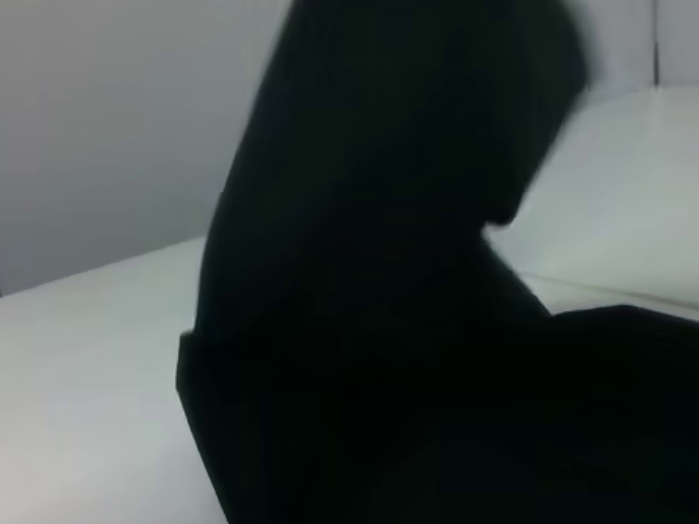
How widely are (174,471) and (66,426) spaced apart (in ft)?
0.310

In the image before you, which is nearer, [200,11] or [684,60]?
[200,11]

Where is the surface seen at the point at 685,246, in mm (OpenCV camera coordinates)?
(209, -10, 594)

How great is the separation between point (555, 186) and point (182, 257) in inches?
12.38

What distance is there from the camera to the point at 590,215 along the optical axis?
0.694 meters

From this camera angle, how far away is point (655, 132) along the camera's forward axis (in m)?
0.936

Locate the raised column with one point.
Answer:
(401,125)

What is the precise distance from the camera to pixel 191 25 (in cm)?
84.0

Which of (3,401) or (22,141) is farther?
(22,141)

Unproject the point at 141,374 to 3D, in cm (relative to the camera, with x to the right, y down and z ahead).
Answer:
(-11.6, 6.3, 52.6)

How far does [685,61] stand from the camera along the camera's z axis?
1124 millimetres

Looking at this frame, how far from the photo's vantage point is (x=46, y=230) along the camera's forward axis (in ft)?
2.761

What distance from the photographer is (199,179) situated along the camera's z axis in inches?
34.82

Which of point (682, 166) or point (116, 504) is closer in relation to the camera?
point (116, 504)

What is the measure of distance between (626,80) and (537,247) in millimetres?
579

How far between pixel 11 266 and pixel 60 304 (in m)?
0.178

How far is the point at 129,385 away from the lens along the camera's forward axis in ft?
1.684

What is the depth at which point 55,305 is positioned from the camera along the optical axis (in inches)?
26.84
